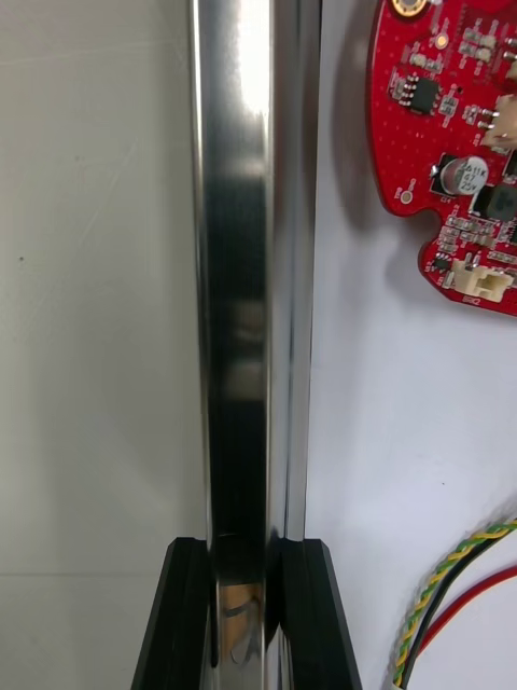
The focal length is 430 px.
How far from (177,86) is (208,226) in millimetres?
40

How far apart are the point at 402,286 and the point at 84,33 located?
83mm

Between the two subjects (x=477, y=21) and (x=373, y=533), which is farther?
(x=373, y=533)

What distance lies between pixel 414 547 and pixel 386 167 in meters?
0.099

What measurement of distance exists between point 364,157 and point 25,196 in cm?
7.3

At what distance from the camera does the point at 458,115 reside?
0.075 meters

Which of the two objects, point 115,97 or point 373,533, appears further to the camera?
point 373,533

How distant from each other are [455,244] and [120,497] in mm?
103

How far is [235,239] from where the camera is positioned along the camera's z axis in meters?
0.065

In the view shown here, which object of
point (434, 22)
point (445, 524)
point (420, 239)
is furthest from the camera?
point (445, 524)

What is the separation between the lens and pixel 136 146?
0.088 metres

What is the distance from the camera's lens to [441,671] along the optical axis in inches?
5.21

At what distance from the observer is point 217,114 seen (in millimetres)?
60

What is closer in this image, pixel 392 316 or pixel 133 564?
pixel 392 316

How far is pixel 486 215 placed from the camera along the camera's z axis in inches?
3.20

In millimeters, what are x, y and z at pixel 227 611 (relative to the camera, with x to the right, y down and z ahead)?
(-4, 53, 84)

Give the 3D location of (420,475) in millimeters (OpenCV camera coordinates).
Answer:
(45, 34, 110)

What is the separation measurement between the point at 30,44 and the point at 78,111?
14mm

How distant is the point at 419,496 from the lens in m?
0.112

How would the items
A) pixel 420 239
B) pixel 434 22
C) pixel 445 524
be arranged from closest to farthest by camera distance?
pixel 434 22 < pixel 420 239 < pixel 445 524

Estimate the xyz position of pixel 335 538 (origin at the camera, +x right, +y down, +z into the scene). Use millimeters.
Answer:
(24, 53, 116)

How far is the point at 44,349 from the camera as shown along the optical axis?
4.04 inches

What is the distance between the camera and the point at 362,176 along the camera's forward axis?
0.289 feet
